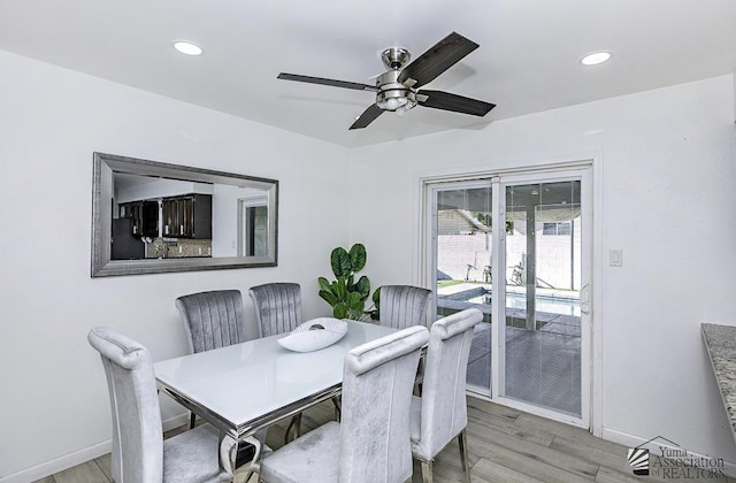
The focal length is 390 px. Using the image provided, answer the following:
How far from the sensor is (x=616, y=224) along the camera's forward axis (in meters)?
2.73

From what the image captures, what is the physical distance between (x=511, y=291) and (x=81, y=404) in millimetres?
3244

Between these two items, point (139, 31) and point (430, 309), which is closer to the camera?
point (139, 31)

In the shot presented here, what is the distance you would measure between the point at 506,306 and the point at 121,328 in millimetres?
2979

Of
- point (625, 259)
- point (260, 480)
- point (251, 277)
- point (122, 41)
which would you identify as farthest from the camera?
point (251, 277)

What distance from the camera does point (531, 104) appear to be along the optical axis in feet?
9.50

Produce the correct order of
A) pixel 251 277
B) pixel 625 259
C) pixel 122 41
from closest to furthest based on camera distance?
pixel 122 41 < pixel 625 259 < pixel 251 277

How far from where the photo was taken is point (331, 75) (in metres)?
2.41

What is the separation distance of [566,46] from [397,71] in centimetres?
97

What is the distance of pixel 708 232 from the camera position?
2.41 metres

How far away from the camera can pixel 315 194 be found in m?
3.98

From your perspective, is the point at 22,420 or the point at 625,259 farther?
the point at 625,259

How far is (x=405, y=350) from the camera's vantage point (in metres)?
1.51

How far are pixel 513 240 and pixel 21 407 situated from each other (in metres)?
3.56

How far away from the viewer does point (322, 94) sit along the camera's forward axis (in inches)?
108

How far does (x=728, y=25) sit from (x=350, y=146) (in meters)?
3.11

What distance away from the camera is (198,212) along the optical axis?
3004 mm

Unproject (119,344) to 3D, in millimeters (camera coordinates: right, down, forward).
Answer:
(-913, 377, 1413)

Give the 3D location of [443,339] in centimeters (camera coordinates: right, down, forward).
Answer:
(35, 45, 178)

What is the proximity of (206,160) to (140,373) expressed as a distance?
2073mm

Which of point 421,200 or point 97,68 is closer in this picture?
point 97,68

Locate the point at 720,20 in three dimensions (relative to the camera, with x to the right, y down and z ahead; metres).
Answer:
(1.61, -1.01, 1.76)

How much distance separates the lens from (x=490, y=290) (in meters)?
3.45
